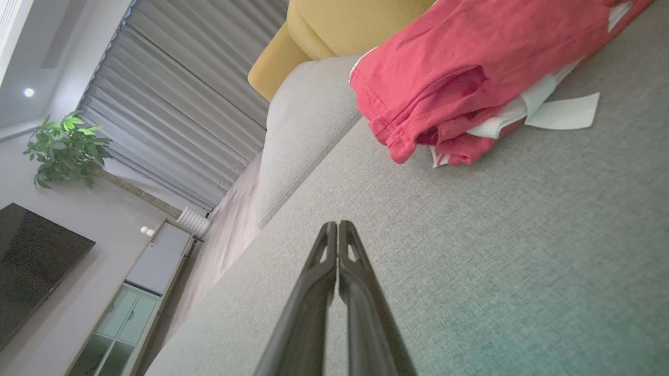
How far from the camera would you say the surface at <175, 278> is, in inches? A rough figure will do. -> 96 in
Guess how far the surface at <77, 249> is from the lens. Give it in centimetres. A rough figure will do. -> 220 cm
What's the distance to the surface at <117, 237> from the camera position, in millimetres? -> 2596 mm
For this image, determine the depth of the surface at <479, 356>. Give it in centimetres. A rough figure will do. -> 12 cm
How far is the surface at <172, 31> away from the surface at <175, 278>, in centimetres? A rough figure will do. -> 276 cm
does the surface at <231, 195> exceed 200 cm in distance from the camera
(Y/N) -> Y
